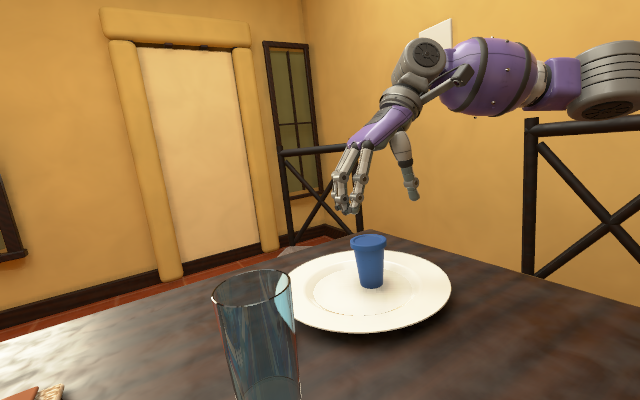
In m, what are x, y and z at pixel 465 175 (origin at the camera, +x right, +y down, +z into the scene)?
(0.872, -0.147, 1.783)

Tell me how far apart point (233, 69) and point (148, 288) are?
1999 millimetres

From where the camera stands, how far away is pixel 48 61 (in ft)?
6.714

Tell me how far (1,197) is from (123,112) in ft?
3.030

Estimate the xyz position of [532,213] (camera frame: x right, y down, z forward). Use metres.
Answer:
(0.665, 0.042, 0.930)

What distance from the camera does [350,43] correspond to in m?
2.432

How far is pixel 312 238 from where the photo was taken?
10.599 ft

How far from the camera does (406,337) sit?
35.2 centimetres

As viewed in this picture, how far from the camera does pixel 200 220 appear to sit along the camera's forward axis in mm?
2631

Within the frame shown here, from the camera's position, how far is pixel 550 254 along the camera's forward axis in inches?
58.03

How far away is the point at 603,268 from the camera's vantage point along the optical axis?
4.286 ft

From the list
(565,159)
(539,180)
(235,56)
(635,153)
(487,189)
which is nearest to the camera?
(635,153)

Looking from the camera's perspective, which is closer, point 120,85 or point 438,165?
point 438,165

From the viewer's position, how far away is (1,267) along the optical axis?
2.037 metres

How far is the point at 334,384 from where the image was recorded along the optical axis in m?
0.295

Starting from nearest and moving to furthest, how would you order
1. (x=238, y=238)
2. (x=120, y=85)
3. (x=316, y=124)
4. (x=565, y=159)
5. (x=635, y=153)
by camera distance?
(x=635, y=153) < (x=565, y=159) < (x=120, y=85) < (x=238, y=238) < (x=316, y=124)

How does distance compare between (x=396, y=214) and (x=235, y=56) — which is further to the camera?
(x=235, y=56)

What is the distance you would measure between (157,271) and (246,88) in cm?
173.9

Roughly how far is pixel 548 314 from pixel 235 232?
2672 mm

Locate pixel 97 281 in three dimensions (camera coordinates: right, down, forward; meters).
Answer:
(-1.740, 0.637, 2.326)

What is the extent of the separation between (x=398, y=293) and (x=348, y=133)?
236.4 cm

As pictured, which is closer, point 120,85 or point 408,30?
point 408,30

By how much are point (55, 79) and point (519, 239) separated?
10.275 feet
